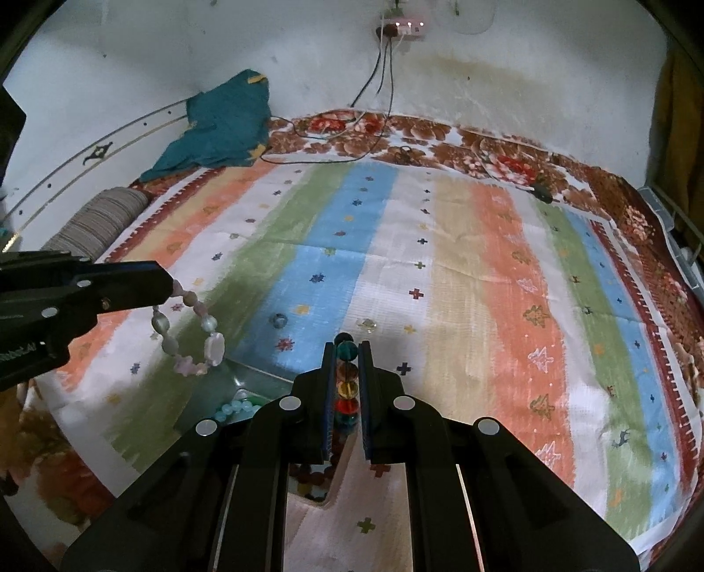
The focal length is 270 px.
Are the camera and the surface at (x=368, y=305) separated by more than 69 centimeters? no
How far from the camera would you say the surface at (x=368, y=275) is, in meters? 0.392
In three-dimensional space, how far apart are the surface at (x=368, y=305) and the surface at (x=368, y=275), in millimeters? 55
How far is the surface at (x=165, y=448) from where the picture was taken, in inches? 7.8
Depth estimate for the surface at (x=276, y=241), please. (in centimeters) 45.6
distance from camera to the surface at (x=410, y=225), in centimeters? 48.1
